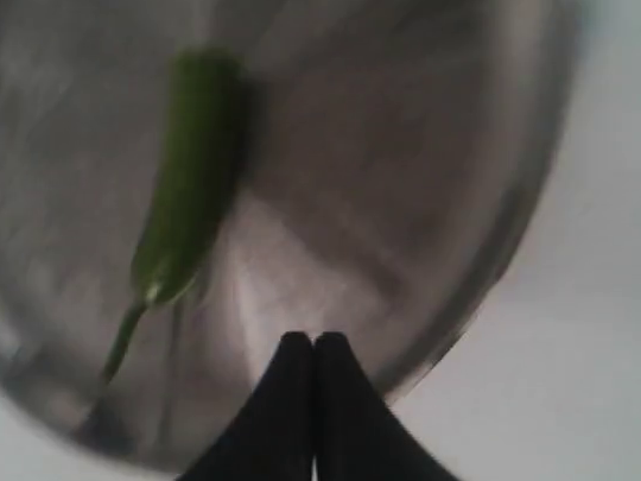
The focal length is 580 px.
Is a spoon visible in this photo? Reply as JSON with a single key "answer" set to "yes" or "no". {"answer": "no"}
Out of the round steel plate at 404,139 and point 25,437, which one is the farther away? Point 25,437
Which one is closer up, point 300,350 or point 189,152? Point 300,350
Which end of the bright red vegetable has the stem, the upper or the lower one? The vegetable is green rather than red, and its stem is at the lower end.
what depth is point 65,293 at Approximately 25.6 cm
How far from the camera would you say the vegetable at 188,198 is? Approximately 21.6 cm
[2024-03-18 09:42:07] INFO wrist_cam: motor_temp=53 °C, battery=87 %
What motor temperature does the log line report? The log line reports a motor temperature of 53 °C.
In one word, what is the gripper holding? Nothing
